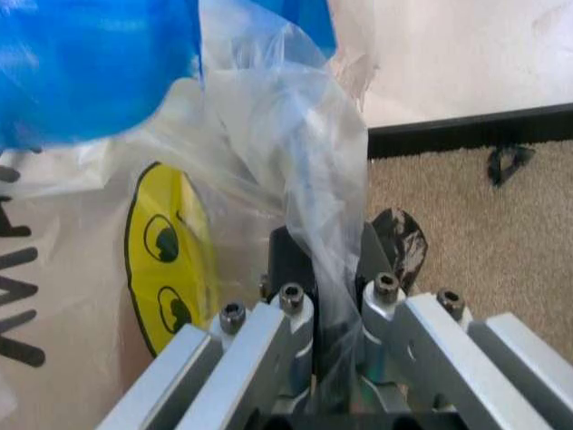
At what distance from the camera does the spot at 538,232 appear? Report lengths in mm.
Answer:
Roughly 405 mm.
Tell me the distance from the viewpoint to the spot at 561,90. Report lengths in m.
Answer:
Depth: 0.406 m.
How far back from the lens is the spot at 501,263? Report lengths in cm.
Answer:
Estimated at 39.9 cm.
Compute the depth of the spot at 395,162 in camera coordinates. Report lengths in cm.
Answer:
49.8 cm, roughly.
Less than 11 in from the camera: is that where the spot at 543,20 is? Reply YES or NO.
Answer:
NO
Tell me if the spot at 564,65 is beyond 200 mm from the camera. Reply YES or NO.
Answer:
YES
